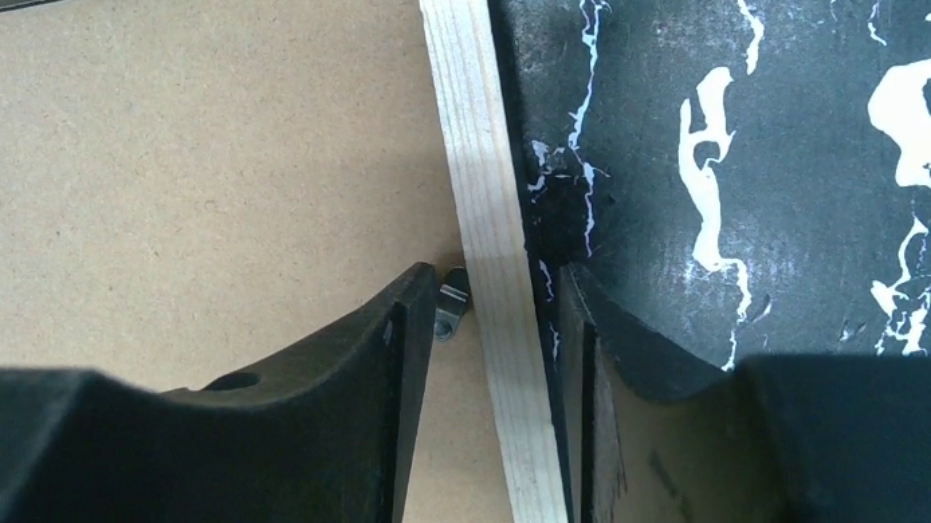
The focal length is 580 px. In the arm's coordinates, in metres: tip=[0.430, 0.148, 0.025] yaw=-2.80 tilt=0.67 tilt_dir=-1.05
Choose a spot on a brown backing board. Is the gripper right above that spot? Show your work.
Brown backing board: pixel (204, 191)
Where the gripper would land: (493, 275)
Error right in the picture ≈ -0.079 m
Error up in the picture ≈ 0.021 m
Picture right, in the arm's axes = (cos(yaw), sin(yaw)) = (cos(-2.80), sin(-2.80)) = (-0.942, -0.335)
Picture up, in the arm's axes = (-sin(yaw), cos(yaw)) = (0.335, -0.942)
Move = error right × picture right + error up × picture up = -0.079 × (-0.942, -0.335) + 0.021 × (0.335, -0.942) = (0.081, 0.007) m
Goal = tip + move = (0.430, 0.148) + (0.081, 0.007) = (0.511, 0.155) m
Length of the move = √(0.081² + 0.007²) = 0.081 m
Lined up (within 0.02 m)? 0.081 ≥ 0.02, so no
